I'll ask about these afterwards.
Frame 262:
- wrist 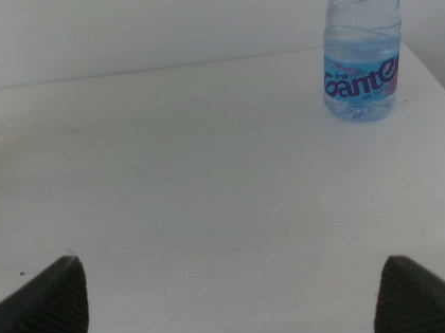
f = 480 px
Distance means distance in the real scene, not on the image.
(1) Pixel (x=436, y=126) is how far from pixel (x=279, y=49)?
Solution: Roughly 24.4 cm.
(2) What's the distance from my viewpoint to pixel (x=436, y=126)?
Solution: About 43.6 cm from the camera.
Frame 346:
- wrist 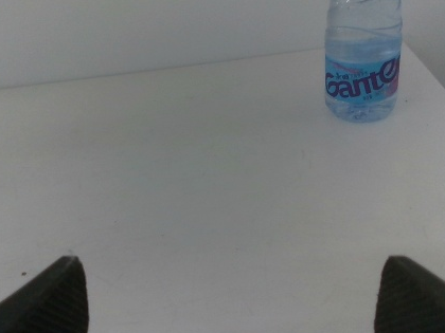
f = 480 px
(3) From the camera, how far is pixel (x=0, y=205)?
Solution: Roughly 40.8 cm from the viewpoint.
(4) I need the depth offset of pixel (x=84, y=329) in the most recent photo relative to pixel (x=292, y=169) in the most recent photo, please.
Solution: About -29.2 cm.
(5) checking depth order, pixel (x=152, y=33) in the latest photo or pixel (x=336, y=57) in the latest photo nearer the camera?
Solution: Pixel (x=336, y=57) in the latest photo.
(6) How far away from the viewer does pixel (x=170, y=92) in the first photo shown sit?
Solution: 55.5 cm.
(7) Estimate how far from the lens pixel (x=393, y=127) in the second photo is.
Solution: Estimated at 44.3 cm.
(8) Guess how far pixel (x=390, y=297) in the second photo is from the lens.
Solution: It's roughly 11.2 cm from the lens.
